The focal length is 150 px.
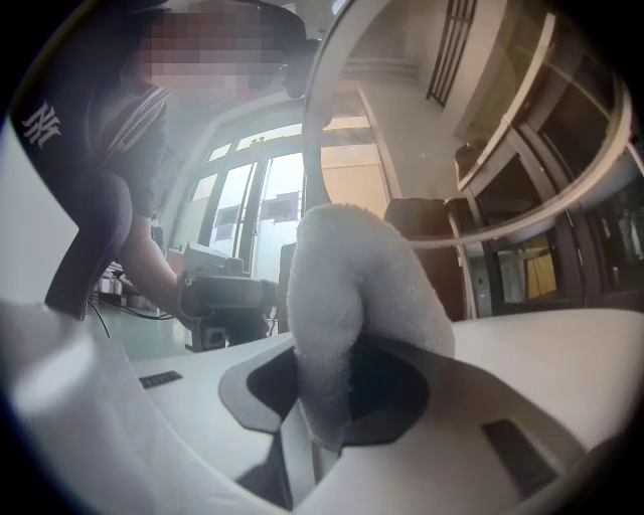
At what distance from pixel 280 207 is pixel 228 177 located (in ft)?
4.438

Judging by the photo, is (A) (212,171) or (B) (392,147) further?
(A) (212,171)

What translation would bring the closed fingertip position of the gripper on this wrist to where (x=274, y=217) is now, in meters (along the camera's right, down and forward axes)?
(-0.625, -0.550, 1.754)

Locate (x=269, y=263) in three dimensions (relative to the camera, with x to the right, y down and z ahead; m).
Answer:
(-0.652, 0.077, 1.759)

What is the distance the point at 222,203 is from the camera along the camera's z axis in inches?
81.80

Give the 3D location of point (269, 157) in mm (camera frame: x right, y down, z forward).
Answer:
(-884, -1612, 2138)

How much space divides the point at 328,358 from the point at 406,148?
7.354 feet

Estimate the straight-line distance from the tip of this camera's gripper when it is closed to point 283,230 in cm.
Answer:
180.3

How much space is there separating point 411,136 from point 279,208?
2.030 metres

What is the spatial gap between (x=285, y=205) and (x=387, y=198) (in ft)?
4.266

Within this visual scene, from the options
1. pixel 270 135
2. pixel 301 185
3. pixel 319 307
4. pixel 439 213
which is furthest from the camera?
pixel 270 135

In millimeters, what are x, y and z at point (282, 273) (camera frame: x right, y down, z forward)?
(-158, 63, 568)

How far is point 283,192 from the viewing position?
6.391 ft

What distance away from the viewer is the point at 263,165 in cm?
211.2

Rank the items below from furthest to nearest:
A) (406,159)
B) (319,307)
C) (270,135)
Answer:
(270,135), (406,159), (319,307)

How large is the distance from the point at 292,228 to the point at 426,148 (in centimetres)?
200.2

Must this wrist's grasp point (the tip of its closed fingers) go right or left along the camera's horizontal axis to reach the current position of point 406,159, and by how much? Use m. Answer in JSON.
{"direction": "right", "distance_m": 0.964}

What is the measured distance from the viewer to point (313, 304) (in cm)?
7.0

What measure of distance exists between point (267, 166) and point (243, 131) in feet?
5.779

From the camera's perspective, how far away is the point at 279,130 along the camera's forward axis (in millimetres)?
2362

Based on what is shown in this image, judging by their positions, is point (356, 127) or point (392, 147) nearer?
point (392, 147)

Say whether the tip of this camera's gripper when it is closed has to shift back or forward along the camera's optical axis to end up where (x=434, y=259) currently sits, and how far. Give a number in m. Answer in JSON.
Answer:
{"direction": "forward", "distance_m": 0.406}

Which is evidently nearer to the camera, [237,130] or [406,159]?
[406,159]

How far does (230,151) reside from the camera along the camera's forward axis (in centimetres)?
239.1

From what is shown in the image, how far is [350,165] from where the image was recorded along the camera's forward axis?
1.965 metres

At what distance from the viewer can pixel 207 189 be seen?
2.334 meters

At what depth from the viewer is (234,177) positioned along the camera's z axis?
7.177 ft
